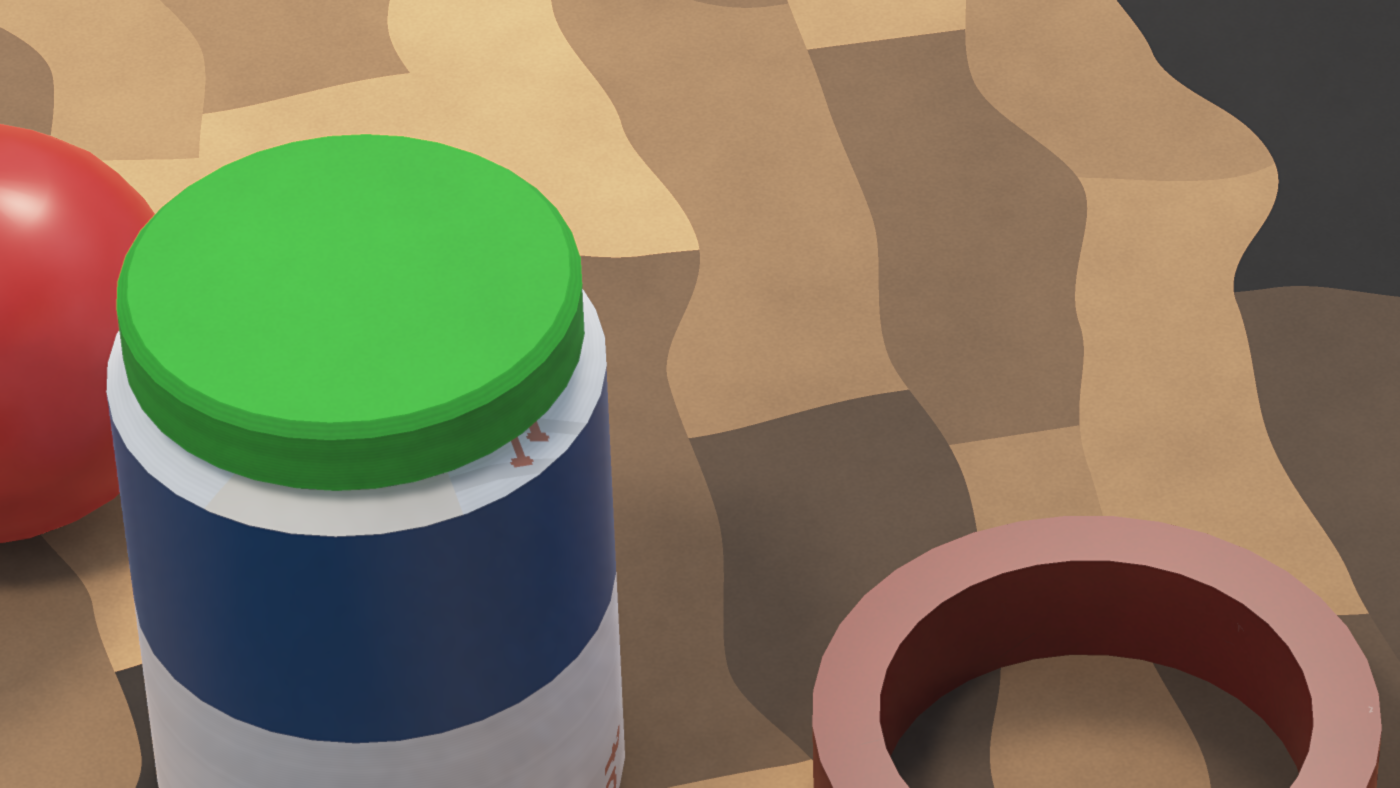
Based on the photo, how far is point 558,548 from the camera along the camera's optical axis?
2.933ft

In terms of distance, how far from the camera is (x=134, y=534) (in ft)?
2.96

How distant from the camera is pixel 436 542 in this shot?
0.87 metres

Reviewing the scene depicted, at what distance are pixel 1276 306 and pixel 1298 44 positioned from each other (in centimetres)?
8.4

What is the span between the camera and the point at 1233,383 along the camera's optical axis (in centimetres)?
104.0

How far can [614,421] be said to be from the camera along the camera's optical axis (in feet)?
3.40

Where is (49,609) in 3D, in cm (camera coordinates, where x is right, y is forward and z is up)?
(-12.1, 100.1, -4.0)

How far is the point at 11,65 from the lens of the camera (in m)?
1.12

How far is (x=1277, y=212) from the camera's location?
3.537 ft

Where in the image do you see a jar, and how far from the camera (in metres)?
[368,477], 0.865 metres

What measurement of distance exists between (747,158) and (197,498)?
0.809 ft

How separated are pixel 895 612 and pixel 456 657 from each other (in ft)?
0.34

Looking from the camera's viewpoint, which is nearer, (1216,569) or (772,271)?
(1216,569)

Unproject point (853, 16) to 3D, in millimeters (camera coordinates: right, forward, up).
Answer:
(32, 1129, 79)

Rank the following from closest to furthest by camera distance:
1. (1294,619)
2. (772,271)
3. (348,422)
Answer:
(348,422)
(1294,619)
(772,271)

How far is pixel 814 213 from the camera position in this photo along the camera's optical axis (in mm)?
1081

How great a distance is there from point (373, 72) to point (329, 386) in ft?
0.86
